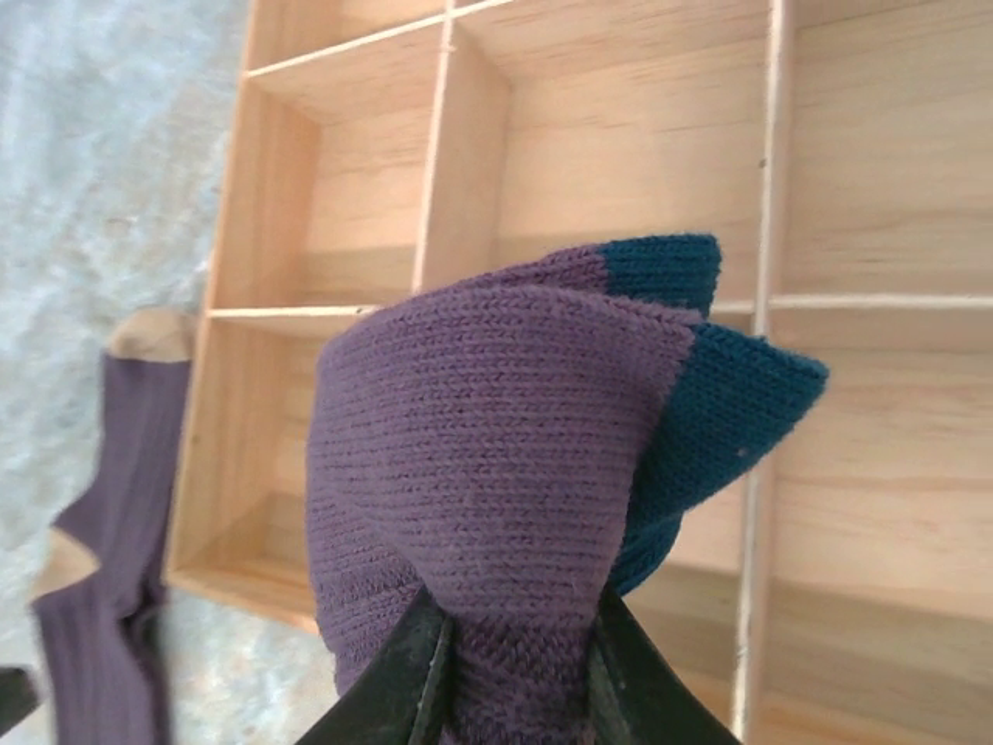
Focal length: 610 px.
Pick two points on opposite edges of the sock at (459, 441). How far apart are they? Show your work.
Physical span ≈ 5.2 cm
Opposite edges: (326, 349), (620, 553)
Apparent span = √((620 - 326)² + (553 - 349)²) = 358 px
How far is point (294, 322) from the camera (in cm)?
25.3
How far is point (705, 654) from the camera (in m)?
0.192
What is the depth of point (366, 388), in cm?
8.4
